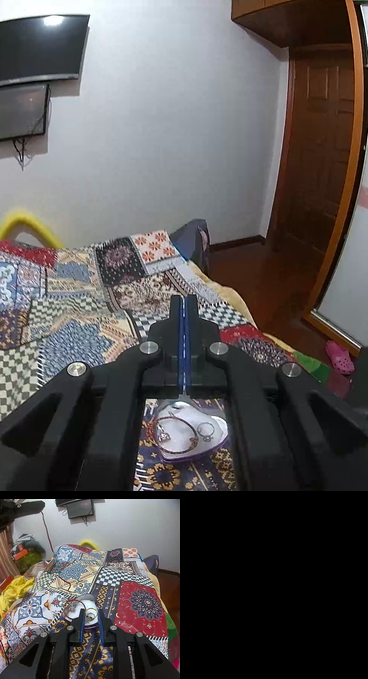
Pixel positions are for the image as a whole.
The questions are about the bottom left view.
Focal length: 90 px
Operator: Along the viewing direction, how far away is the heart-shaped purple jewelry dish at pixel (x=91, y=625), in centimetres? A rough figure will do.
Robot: About 16cm.
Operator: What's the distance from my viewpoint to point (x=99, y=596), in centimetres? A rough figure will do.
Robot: About 26cm.
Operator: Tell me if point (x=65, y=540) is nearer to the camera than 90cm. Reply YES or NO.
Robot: NO.
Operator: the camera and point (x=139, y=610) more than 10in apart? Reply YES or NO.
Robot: NO.
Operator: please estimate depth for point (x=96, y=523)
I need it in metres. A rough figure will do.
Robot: About 1.01m.
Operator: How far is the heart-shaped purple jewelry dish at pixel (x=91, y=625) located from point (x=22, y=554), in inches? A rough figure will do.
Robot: About 65in.
